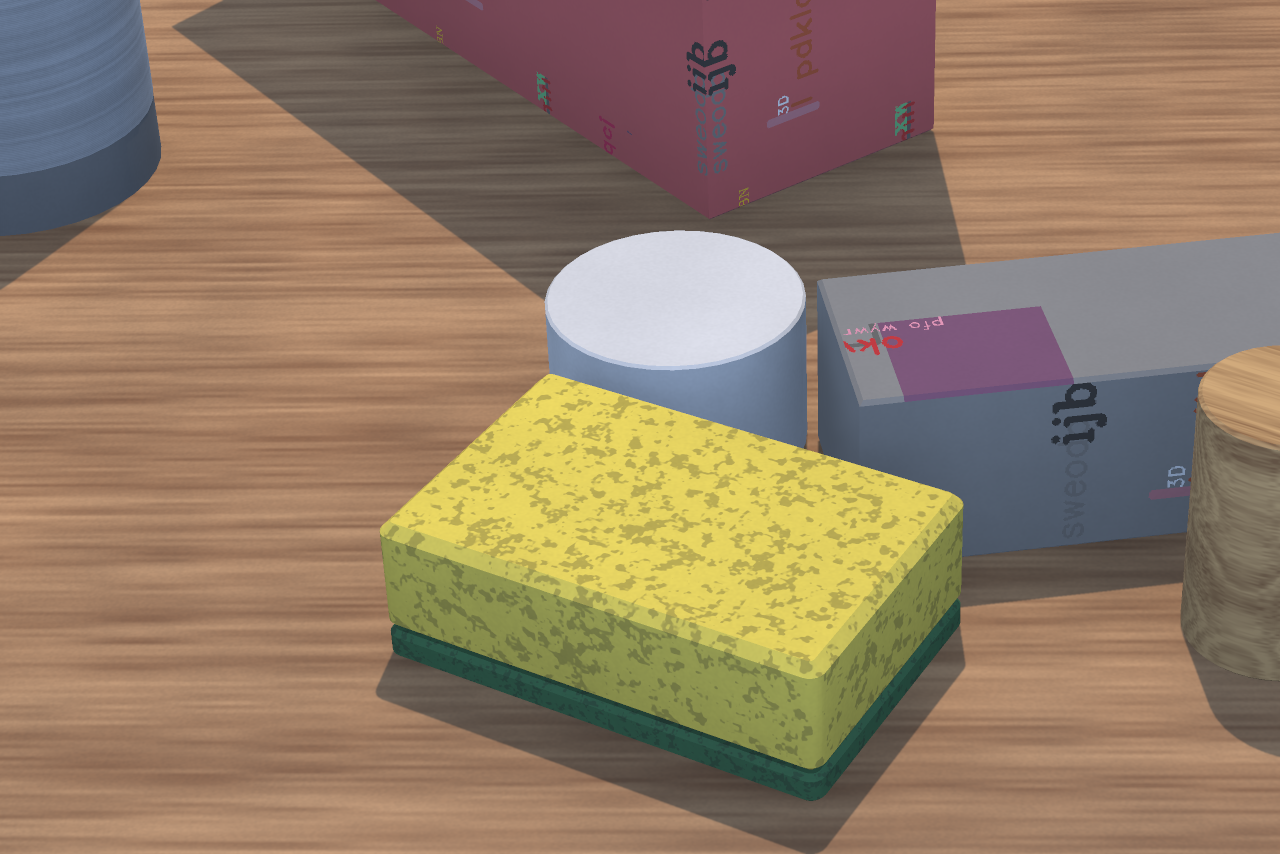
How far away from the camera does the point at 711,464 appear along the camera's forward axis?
523 mm

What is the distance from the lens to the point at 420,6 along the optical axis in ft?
2.380

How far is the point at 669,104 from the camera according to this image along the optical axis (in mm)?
645

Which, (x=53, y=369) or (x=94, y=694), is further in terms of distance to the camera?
(x=53, y=369)

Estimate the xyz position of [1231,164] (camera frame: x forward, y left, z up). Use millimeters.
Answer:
(661, -132, 59)

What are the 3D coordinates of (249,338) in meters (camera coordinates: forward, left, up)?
(0.617, 0.081, 0.018)

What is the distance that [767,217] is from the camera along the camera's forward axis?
650 millimetres

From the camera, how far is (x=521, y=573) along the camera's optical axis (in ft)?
1.641

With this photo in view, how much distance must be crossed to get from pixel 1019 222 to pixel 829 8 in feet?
0.204

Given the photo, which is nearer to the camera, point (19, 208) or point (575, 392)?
point (575, 392)

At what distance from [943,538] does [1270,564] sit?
0.055 metres

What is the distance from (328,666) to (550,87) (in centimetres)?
20.3

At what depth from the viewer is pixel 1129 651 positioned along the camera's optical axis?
521 mm

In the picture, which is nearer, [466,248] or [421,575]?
[421,575]

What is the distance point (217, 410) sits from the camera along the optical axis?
0.596 m

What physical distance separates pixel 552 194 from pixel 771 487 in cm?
16.4

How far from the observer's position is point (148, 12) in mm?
746
